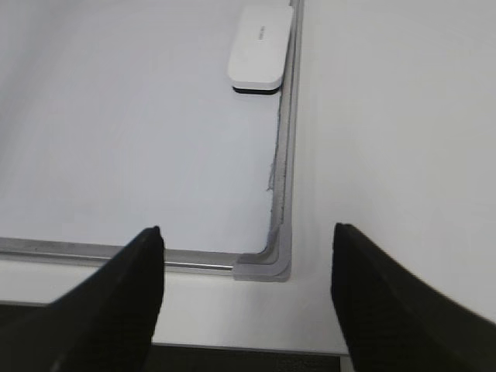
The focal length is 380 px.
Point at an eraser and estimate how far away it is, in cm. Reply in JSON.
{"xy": [261, 48], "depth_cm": 43.1}
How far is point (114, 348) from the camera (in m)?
0.08
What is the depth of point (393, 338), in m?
0.08
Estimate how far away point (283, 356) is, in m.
0.29
